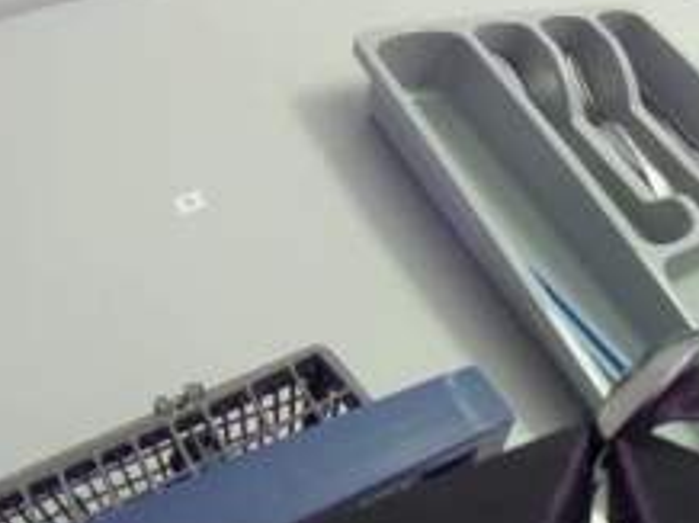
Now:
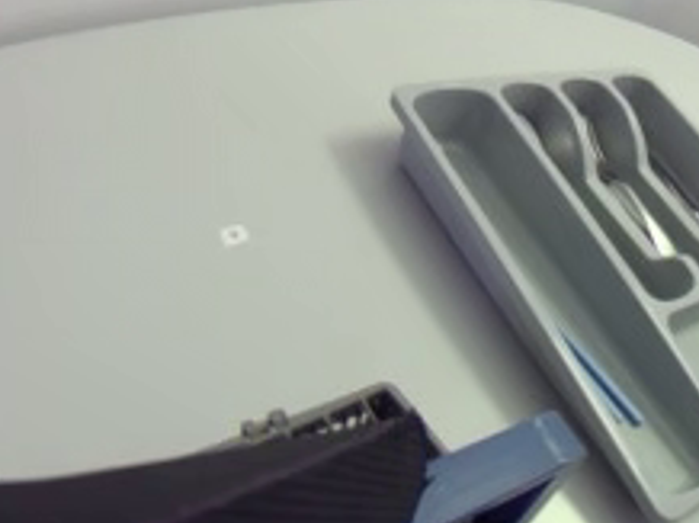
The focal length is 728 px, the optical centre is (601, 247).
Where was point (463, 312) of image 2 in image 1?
[438, 269]
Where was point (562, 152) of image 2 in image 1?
[545, 93]
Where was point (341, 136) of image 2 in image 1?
[307, 92]
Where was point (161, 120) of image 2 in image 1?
[117, 90]
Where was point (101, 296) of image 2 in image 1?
[50, 277]
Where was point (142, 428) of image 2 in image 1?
[90, 413]
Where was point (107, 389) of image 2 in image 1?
[54, 374]
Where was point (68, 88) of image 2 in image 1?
[23, 67]
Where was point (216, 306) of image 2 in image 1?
[169, 278]
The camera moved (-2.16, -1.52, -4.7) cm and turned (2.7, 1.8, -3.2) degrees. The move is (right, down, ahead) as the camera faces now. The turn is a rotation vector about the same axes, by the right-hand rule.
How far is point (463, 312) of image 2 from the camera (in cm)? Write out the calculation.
Same point in image 1: (438, 269)
Lens distortion: small
Without the rotation = (438, 269) rotated by (-2.7, -1.8, 3.2) degrees = (411, 294)
Parallax in x = 411 - 463 = -52 px
Pixels from centre = 411 - 601 = -190 px
Depth = (focal length × move right - pixels from centre × move ahead) / parallax = (728 × (-2.16) - (-190) × (-4.7)) / (-52) = (-1572.48 - 893) / (-52) = -2465.48 / (-52) = 47.4 cm
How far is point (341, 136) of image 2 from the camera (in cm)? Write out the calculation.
Same point in image 1: (307, 92)
Lens distortion: too large to triangulate
Estimated depth ≈ 53.9 cm
